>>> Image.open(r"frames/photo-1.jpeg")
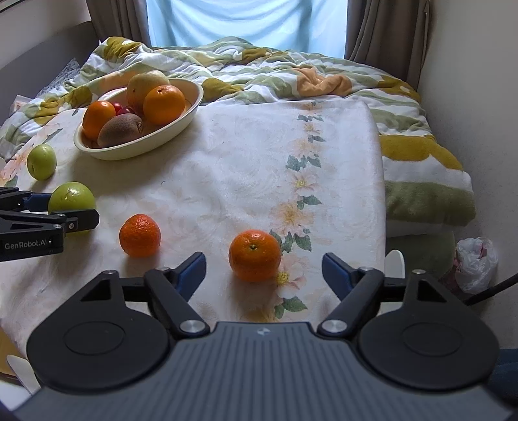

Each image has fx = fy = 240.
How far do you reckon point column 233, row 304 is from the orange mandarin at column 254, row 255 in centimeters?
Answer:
4.1 cm
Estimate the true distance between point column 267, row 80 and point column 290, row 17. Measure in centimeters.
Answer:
83.0 cm
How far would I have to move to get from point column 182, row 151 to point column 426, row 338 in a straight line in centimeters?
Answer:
27.2 cm
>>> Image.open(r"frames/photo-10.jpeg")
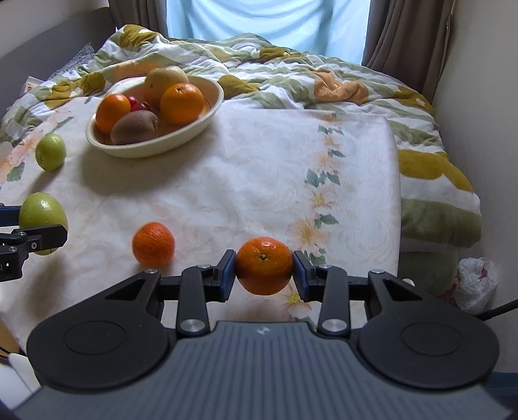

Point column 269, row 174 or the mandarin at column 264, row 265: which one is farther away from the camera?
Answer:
point column 269, row 174
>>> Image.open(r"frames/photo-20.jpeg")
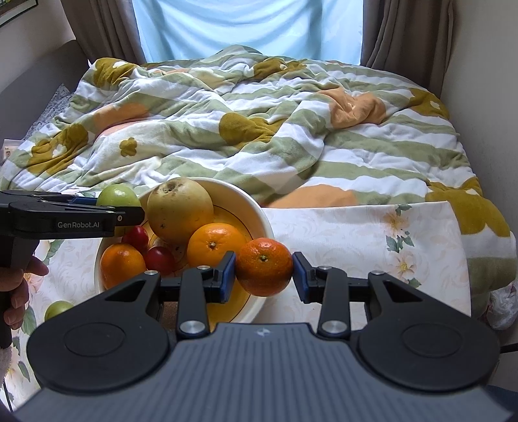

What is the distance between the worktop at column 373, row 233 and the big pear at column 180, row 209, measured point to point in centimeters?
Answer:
20.6 cm
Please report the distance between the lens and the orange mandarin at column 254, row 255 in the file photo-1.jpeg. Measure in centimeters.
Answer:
15.3 cm
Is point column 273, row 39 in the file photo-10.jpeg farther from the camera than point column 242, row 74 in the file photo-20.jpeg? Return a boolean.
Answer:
true
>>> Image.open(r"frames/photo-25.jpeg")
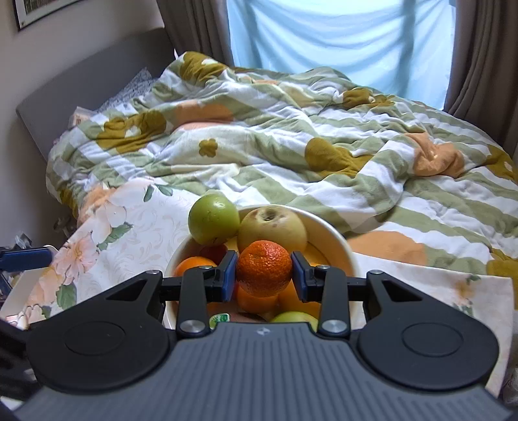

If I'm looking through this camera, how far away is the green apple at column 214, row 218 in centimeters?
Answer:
22.7 cm
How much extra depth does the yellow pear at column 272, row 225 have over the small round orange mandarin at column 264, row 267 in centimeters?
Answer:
10.5 cm
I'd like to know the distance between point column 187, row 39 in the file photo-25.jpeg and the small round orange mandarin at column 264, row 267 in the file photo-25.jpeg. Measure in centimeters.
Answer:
157.4 cm
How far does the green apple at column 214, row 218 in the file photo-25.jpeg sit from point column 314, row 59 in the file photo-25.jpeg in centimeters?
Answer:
129.8 cm
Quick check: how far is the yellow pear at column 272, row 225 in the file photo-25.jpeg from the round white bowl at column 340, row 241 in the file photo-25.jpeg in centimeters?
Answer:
7.3 cm
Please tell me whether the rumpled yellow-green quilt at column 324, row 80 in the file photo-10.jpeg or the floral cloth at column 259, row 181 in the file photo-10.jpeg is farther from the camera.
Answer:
the rumpled yellow-green quilt
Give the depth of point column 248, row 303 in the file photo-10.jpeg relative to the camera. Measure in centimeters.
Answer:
16.2 cm
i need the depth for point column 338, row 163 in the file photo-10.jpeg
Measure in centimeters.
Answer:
25.8 cm
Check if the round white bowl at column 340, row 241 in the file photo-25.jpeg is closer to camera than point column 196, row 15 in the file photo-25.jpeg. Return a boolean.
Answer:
true
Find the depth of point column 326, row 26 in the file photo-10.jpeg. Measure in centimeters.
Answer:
109.9 cm
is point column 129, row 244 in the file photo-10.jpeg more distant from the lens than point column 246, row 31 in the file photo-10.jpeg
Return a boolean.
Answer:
false
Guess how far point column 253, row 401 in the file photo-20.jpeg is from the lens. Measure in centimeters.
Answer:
3.4 cm
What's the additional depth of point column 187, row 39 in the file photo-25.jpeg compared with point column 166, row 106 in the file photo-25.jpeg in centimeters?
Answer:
36.3 cm
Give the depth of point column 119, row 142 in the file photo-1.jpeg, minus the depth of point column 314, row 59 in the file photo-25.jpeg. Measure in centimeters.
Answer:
-94.8 cm
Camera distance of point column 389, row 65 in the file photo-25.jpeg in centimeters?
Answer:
99.5 cm
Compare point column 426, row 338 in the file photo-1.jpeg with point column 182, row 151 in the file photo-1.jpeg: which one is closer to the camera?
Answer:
point column 426, row 338 in the file photo-1.jpeg
